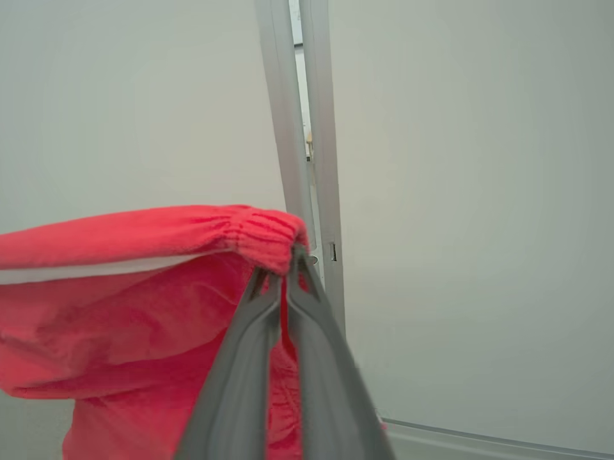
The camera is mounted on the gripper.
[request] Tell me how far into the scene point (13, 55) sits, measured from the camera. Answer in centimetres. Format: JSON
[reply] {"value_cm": 39.0}
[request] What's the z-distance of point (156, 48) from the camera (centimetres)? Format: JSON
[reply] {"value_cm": 35.3}
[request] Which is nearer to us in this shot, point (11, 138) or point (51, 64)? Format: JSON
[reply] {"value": "point (51, 64)"}
